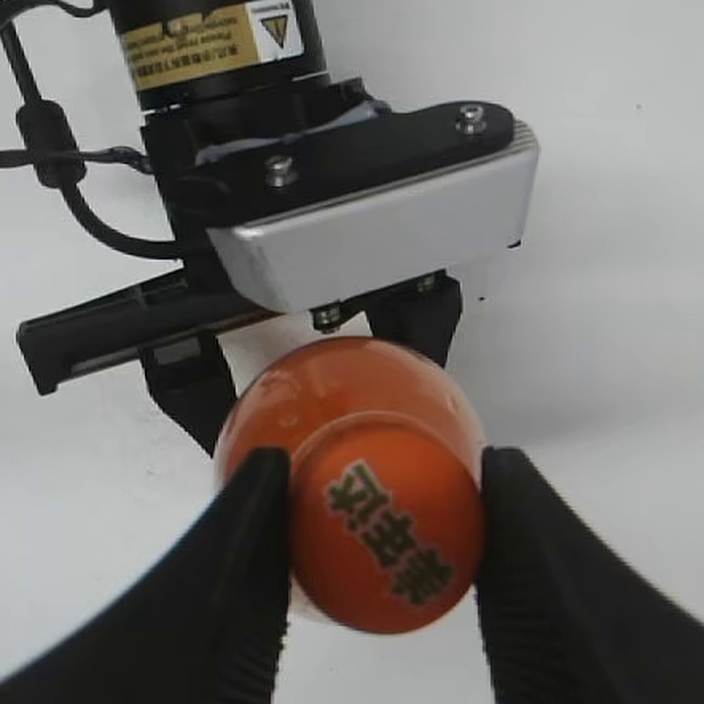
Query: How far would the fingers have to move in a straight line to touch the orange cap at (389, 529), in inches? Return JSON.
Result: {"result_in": 0.4}
